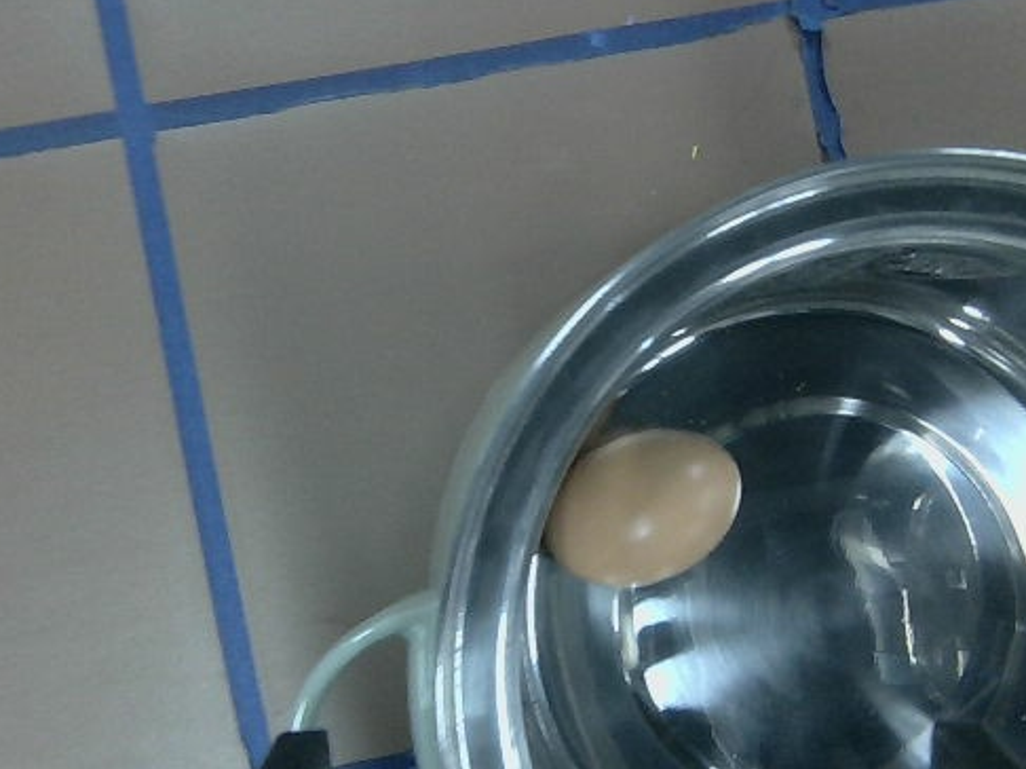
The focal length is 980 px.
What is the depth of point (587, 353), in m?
0.218
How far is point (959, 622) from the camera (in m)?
0.317
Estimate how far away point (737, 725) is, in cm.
31.0
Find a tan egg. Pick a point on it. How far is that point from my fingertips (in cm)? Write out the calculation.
Where the fingertips would meet: at (622, 752), depth ≈ 16.0 cm
Tan egg: at (647, 503), depth ≈ 27.2 cm
Ahead = object depth - fingertip depth = 27.2 - 16.0 = 11.2 cm
Right of the fingertips ≈ 1.6 cm
Down from the fingertips ≈ -2.9 cm
Distance = √(ahead² + right² + down²) = √(11.2² + 1.6² + (-2.9)²) = 11.7 cm
